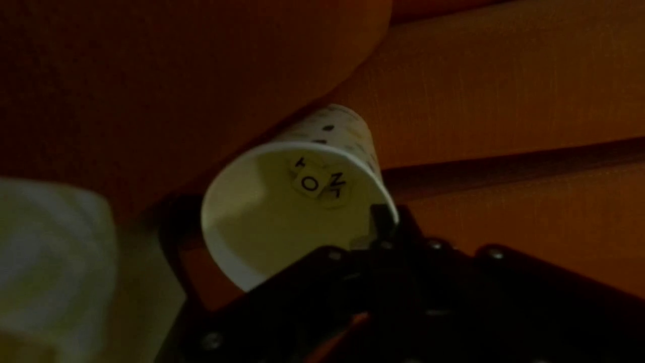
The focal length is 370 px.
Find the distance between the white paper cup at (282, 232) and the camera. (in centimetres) The white paper cup at (282, 232) appears at a camera distance of 21.3 cm.
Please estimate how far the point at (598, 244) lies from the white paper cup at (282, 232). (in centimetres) Between the point at (598, 244) and the white paper cup at (282, 232), the distance is 22.7 cm.
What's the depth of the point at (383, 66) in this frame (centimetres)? The z-distance from the camera to the point at (383, 66) is 23.8 cm.
